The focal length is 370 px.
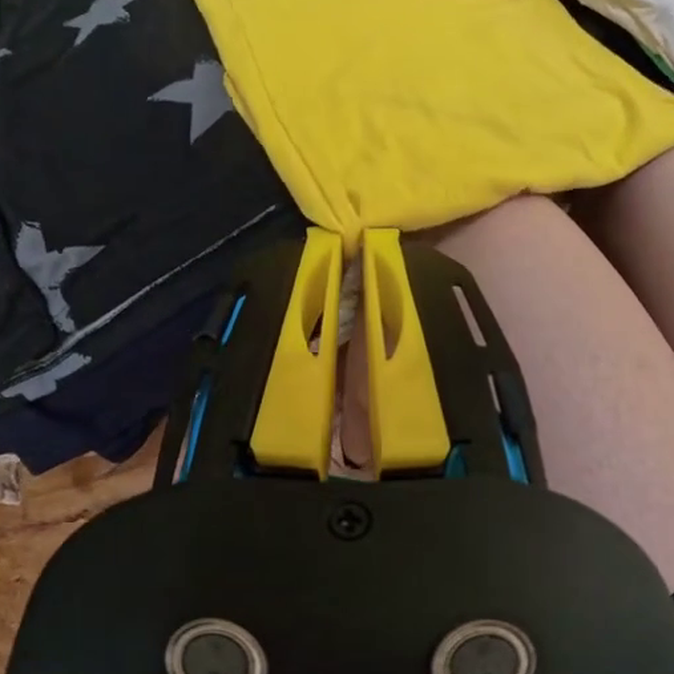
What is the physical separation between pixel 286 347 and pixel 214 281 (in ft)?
0.456

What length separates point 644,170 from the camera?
246 millimetres

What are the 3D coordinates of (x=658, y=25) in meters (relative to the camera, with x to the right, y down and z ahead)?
(0.443, -0.385, 0.260)

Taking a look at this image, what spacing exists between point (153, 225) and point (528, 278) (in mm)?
221

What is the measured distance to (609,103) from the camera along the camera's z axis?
0.809ft

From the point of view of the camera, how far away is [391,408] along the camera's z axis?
7.6cm

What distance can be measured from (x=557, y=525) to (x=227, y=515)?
52 mm

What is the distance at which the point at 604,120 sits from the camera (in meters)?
0.236

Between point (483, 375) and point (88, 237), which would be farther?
point (88, 237)

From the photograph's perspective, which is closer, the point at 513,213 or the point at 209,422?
the point at 209,422

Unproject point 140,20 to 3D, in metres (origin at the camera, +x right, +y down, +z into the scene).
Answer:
(-0.174, -0.245, 0.209)

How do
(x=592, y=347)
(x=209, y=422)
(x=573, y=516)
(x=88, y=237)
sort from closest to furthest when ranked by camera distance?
(x=573, y=516), (x=209, y=422), (x=592, y=347), (x=88, y=237)

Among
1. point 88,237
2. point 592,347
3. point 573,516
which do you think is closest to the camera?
point 573,516

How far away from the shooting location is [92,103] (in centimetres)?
20.2

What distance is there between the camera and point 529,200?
0.210 m

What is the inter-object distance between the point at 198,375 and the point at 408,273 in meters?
0.060

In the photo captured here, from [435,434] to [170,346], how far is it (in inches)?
7.62

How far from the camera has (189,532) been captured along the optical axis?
55 millimetres

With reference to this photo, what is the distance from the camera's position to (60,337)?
201 millimetres

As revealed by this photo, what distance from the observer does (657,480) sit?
146 mm

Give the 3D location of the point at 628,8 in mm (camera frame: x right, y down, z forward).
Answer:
(414, -427, 277)

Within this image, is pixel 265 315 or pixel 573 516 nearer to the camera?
pixel 573 516

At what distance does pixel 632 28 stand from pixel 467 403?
61.7 centimetres
